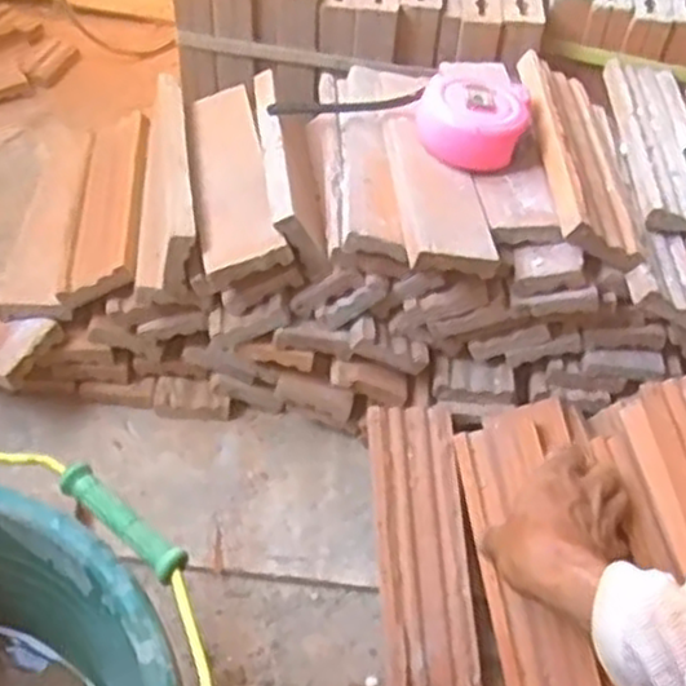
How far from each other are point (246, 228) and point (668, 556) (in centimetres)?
37.4

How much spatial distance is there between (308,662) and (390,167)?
1.200 feet

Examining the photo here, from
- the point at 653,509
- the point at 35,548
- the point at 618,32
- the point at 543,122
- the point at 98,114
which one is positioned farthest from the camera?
the point at 98,114

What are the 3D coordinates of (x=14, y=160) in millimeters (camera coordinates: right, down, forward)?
(-343, -190, 954)

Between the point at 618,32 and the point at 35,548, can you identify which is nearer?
the point at 35,548

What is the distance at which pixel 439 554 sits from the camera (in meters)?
0.661

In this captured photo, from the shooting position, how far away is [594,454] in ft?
2.193

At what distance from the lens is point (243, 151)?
28.41 inches

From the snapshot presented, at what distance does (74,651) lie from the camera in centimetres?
50.3

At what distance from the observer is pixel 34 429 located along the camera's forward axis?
751 millimetres

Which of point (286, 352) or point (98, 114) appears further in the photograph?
point (98, 114)

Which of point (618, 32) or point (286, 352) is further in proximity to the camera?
point (618, 32)

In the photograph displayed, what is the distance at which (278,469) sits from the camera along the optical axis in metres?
0.749

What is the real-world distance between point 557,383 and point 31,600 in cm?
43.0

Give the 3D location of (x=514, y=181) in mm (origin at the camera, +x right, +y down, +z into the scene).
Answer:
(131, -123, 688)

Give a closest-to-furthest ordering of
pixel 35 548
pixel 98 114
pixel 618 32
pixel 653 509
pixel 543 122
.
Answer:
pixel 35 548
pixel 653 509
pixel 543 122
pixel 618 32
pixel 98 114

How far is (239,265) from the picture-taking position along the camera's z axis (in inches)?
25.68

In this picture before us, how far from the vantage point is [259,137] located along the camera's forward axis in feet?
2.411

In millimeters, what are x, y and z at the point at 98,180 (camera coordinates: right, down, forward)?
(-217, -145, 809)

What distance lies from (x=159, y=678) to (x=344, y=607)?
28.9cm

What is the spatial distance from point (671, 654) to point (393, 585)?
9.51 inches

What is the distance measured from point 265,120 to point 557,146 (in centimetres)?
23.7

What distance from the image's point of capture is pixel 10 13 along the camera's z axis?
1.130 meters
